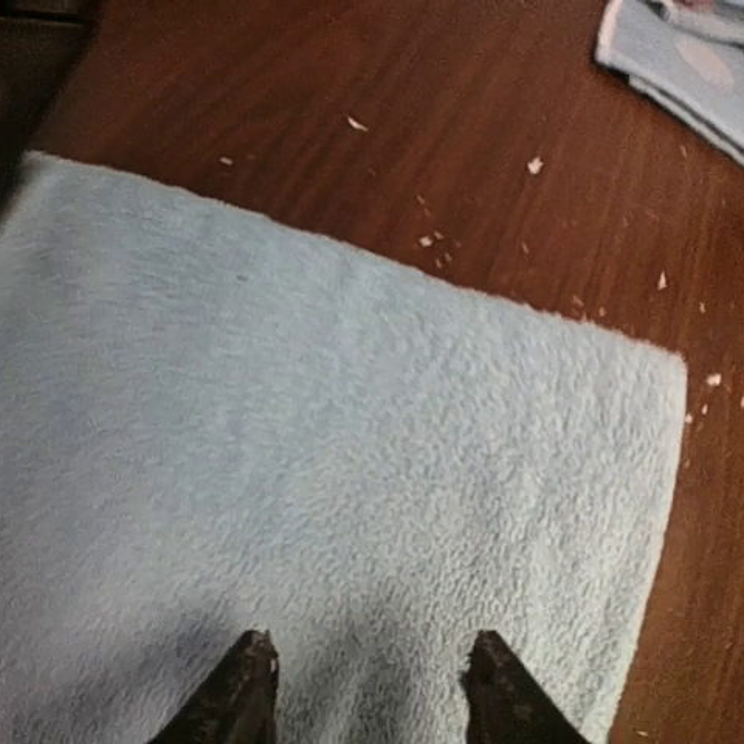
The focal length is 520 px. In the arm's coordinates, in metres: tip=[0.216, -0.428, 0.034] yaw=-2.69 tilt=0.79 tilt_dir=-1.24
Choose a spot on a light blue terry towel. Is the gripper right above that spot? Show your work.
Light blue terry towel: at (710, 84)
Spot straight below the gripper: (357, 644)
Offset right in the image ≈ 0.202 m
Offset up in the image ≈ 0.262 m
Image right, in the arm's axes = (cos(yaw), sin(yaw)) = (cos(-2.69), sin(-2.69)) = (-0.900, -0.436)
Image up, in the arm's axes = (-sin(yaw), cos(yaw)) = (0.436, -0.900)
Move = offset right × image right + offset up × image up = 0.202 × (-0.900, -0.436) + 0.262 × (0.436, -0.900) = (-0.068, -0.324) m
New position = tip + move = (0.216, -0.428) + (-0.068, -0.324) = (0.148, -0.752) m
Distance to move = √((-0.068)² + (-0.324)²) = 0.331 m
Lined up (within 0.02 m)? 0.331 ≥ 0.02, so no
